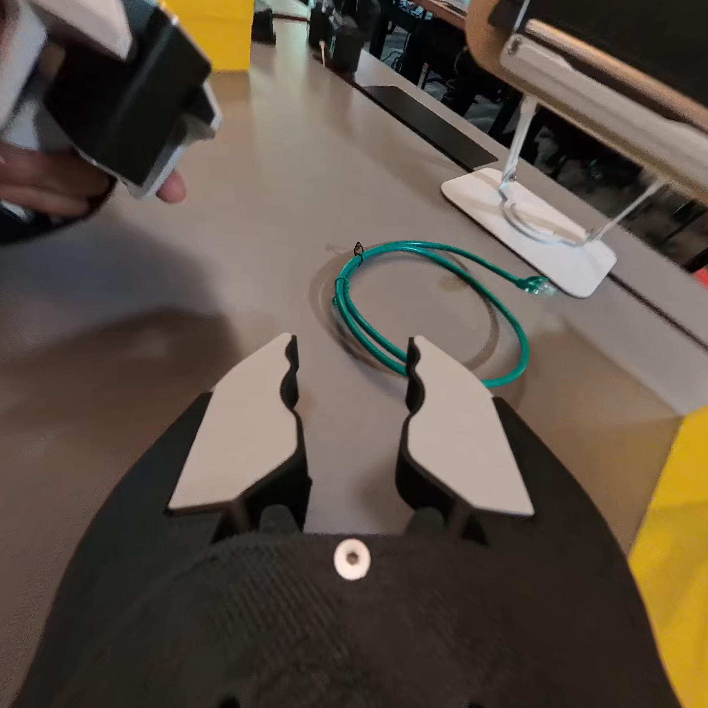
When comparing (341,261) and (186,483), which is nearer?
(186,483)

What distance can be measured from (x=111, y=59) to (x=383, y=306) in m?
0.195

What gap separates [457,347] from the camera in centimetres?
25.0

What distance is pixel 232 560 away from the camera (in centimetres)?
5.0

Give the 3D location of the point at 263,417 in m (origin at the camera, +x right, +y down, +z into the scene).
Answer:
(-0.025, 0.018, 0.083)

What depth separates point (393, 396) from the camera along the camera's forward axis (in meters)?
0.209

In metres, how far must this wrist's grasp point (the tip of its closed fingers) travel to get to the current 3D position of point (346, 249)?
0.162

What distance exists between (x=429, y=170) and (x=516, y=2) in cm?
16.8

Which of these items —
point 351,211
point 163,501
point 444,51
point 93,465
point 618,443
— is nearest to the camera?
point 163,501

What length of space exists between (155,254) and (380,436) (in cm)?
20.9

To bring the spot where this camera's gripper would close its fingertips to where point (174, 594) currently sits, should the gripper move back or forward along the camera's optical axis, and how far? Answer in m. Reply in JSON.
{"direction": "back", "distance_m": 0.100}

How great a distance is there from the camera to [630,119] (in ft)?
0.755

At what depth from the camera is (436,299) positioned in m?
0.276

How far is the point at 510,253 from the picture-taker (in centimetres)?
35.2

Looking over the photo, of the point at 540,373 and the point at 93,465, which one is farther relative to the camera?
the point at 540,373

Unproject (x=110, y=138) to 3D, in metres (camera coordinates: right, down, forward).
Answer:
(-0.089, -0.079, 0.109)

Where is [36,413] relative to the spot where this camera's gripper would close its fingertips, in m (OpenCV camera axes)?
(-0.160, 0.037, 0.004)

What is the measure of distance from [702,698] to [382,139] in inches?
21.47

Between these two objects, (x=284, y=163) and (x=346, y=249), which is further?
(x=284, y=163)

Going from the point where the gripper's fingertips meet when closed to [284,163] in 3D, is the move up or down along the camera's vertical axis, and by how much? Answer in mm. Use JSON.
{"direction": "up", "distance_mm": 205}

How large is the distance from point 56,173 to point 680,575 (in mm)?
377

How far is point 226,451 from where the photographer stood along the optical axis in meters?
0.074

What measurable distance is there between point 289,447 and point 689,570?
223 mm

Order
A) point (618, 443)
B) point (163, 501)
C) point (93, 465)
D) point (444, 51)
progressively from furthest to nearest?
point (444, 51)
point (618, 443)
point (93, 465)
point (163, 501)

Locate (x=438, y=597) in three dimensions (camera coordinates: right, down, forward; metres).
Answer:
(0.013, 0.038, 0.046)

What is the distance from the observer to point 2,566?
11.9 cm

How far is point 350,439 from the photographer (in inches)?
7.28
